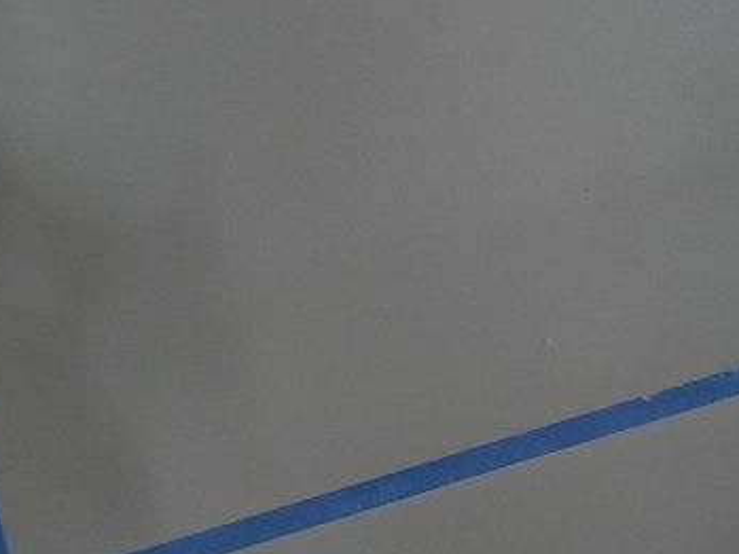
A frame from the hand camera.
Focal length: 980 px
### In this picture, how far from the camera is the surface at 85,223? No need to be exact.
The picture puts the surface at 85,223 at a depth of 37 centimeters.

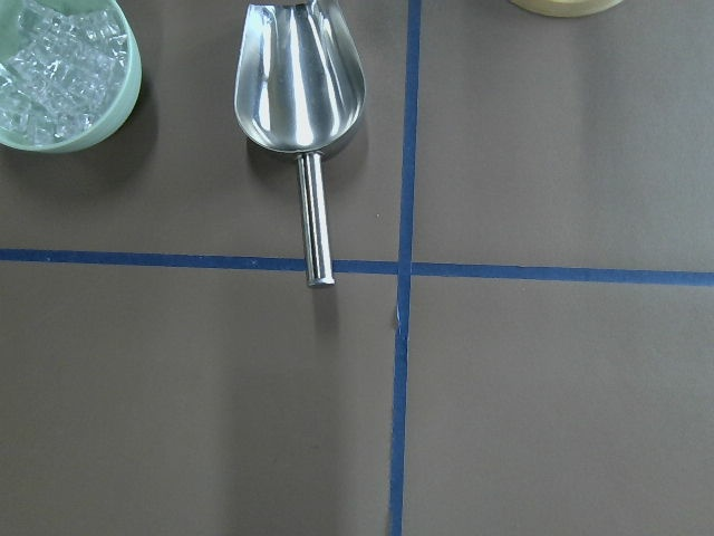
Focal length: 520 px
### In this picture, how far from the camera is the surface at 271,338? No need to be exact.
The picture puts the surface at 271,338 at a depth of 40 centimeters.

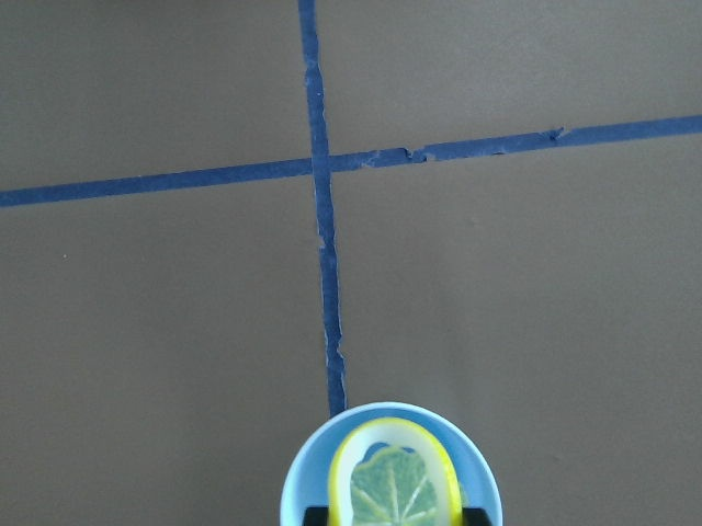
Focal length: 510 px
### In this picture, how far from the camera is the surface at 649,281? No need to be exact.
The picture puts the surface at 649,281 at a depth of 26 centimeters.

